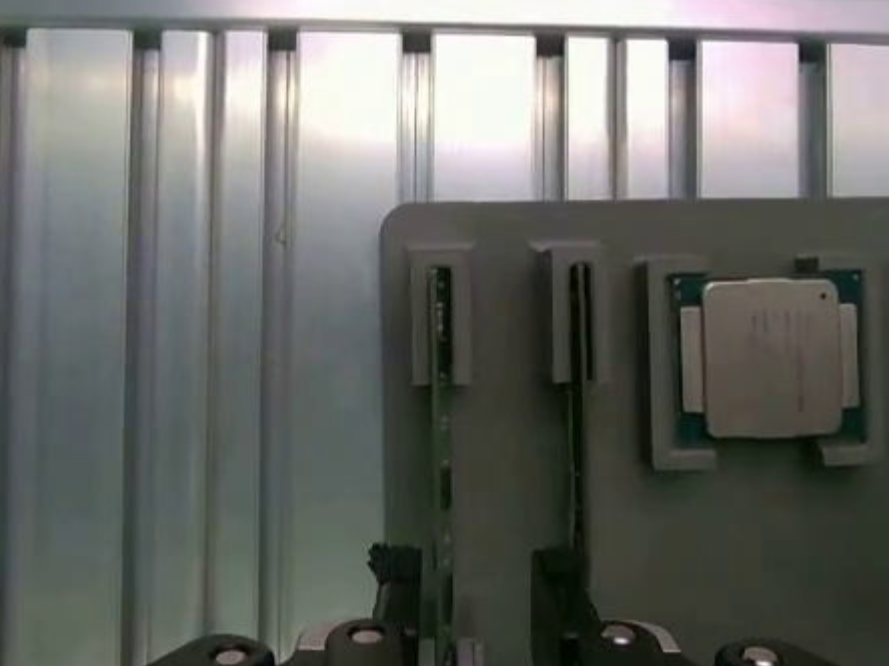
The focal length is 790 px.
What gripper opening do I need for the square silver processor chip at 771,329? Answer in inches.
approx. 1.5 inches
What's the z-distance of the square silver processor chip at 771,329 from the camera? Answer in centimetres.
approx. 21.2 centimetres
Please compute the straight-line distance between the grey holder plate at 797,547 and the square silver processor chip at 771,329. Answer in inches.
approx. 2.6 inches
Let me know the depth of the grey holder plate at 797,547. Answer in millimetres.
approx. 224 millimetres
